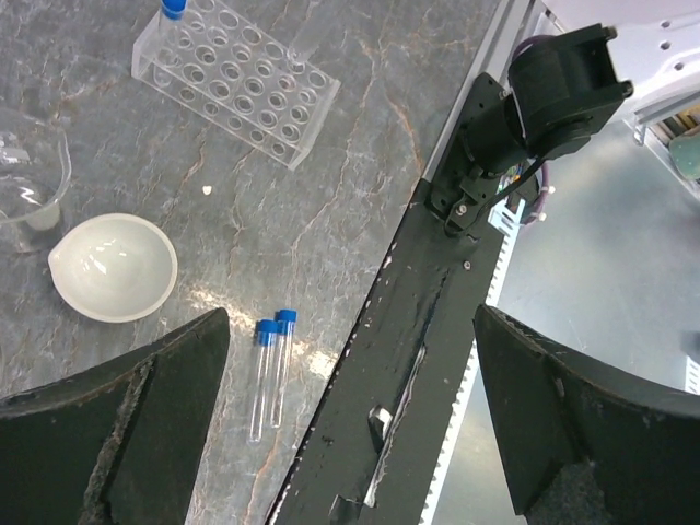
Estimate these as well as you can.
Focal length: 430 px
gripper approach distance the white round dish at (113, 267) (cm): 8.2
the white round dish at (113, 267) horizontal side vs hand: left
